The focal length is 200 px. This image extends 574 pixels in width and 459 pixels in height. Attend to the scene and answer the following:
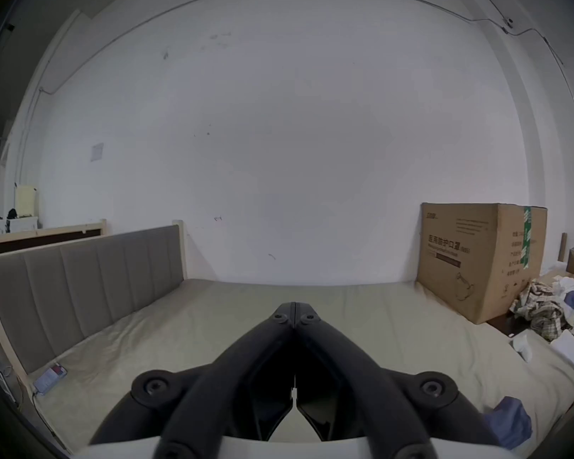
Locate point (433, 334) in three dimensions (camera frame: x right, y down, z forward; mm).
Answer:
(533, 402, 550)

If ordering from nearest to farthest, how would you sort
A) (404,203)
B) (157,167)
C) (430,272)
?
(430,272)
(404,203)
(157,167)

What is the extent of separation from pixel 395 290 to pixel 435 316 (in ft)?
1.105

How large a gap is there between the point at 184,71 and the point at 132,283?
1.515m

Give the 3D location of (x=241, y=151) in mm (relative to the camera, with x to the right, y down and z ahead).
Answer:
(-276, -468, 1133)

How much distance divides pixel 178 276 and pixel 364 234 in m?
1.154

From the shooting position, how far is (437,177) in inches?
40.06

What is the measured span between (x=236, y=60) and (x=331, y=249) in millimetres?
1461

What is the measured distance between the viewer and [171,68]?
3.640ft

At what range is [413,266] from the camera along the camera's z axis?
43.60 inches

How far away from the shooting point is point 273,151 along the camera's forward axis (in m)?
1.114

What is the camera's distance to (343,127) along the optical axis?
3.451ft

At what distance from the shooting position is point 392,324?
67.6 cm

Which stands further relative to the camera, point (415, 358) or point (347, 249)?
point (347, 249)

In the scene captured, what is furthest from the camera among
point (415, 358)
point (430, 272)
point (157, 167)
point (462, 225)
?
point (157, 167)

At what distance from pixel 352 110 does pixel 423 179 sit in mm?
616

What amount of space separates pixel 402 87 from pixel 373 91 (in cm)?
22.4

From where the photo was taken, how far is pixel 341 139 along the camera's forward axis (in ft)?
3.489

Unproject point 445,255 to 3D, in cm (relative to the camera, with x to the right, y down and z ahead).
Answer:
(81.2, 14.9, 82.5)

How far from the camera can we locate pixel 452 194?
3.333ft

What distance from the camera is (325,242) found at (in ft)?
3.751

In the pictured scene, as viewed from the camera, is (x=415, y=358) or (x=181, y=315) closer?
(x=415, y=358)

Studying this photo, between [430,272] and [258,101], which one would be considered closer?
[430,272]
